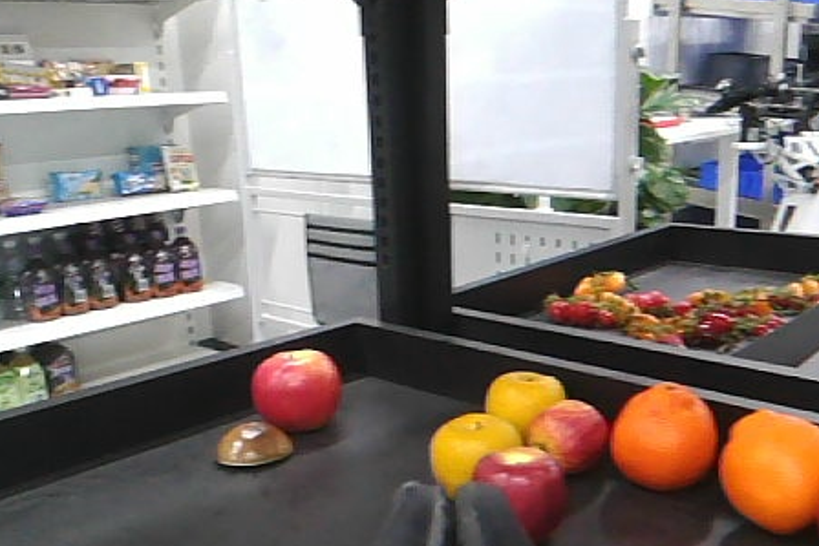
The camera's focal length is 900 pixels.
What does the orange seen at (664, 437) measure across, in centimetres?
9.0 centimeters

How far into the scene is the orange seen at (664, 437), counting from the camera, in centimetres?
It's roughly 77.4 centimeters from the lens.

